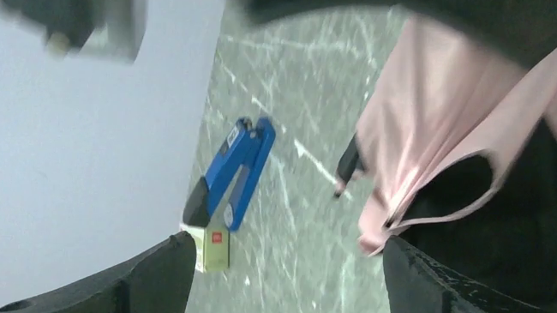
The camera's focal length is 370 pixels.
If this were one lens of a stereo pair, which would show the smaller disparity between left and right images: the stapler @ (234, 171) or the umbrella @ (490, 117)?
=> the stapler
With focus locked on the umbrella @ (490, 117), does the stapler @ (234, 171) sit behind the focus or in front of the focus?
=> behind the focus
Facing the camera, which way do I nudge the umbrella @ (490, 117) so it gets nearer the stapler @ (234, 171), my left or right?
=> right
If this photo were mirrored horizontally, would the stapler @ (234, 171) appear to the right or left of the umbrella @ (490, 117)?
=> right
